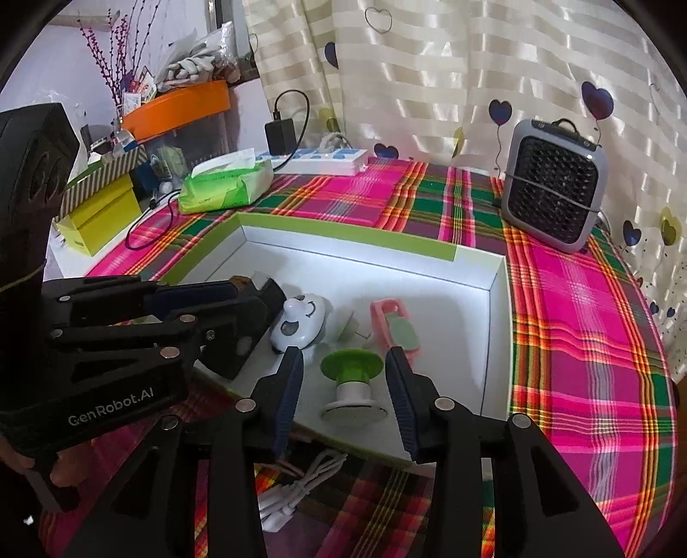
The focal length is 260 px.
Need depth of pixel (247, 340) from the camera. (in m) 0.149 m.
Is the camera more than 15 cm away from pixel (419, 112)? Yes.
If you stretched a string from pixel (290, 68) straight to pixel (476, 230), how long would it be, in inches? 17.0 in.
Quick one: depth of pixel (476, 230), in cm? 25.6 cm.
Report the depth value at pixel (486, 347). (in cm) 15.3 cm.
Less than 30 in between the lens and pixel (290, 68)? Yes.
